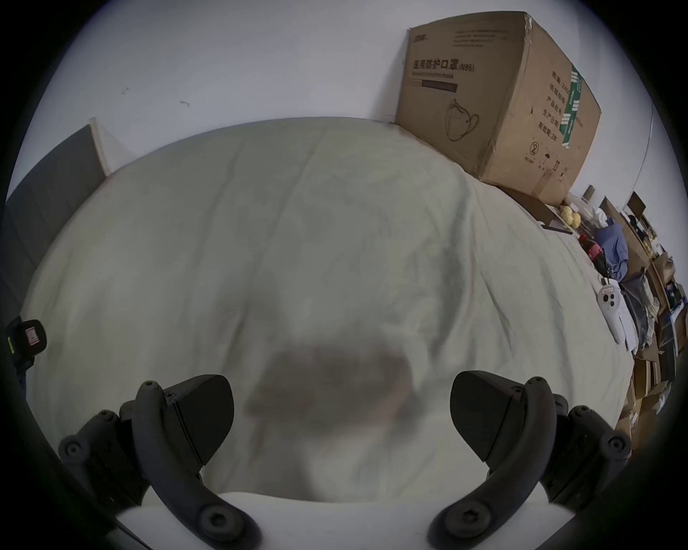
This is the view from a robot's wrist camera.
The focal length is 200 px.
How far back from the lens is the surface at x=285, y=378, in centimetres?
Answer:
Somewhere near 10.2 cm.
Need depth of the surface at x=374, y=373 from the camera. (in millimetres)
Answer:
It's roughly 110 mm from the lens.
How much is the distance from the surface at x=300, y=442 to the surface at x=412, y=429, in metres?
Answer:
Straight line: 0.062 m.
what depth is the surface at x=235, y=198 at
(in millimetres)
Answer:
About 210 mm from the camera.
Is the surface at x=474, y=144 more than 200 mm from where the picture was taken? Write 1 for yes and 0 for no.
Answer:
1
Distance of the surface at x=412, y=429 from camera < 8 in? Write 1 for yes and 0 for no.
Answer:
1
